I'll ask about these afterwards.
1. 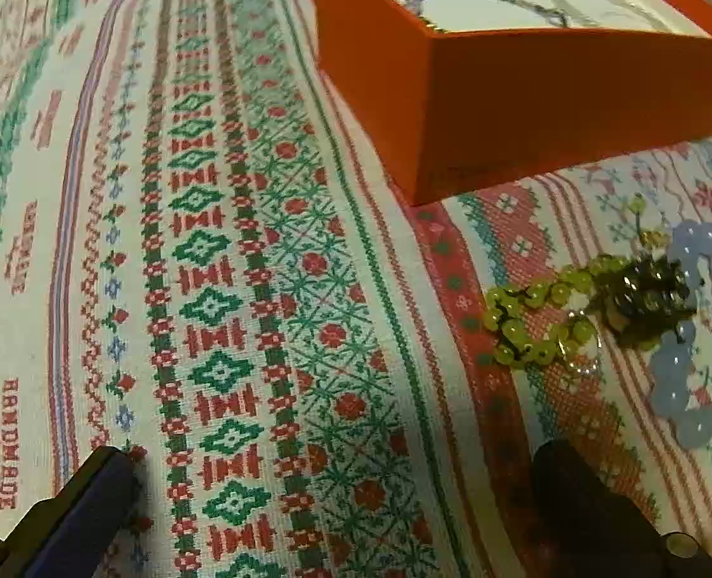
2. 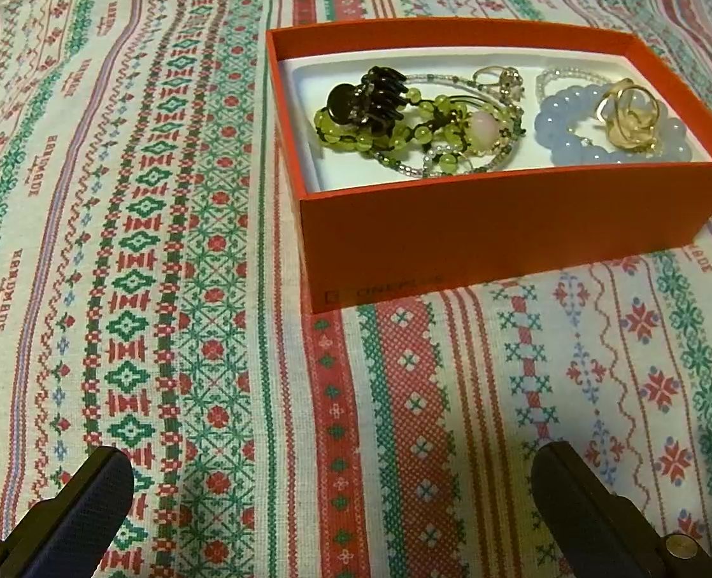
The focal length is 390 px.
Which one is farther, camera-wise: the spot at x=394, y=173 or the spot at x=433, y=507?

spot at x=394, y=173

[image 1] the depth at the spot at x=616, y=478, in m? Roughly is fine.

0.11

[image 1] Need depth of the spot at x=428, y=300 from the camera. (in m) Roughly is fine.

0.14

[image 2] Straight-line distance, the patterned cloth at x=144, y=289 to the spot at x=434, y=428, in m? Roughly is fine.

0.12

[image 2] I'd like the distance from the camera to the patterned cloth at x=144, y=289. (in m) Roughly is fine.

0.17

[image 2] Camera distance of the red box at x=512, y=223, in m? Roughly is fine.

0.15

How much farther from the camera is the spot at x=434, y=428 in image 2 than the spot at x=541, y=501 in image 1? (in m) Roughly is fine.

0.04

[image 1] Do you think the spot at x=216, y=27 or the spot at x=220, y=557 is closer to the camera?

spot at x=220, y=557

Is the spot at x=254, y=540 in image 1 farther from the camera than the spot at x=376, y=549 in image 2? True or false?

False.

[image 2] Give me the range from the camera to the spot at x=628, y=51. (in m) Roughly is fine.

0.18

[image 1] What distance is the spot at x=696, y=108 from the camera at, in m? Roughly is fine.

0.15

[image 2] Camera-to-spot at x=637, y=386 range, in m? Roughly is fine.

0.15

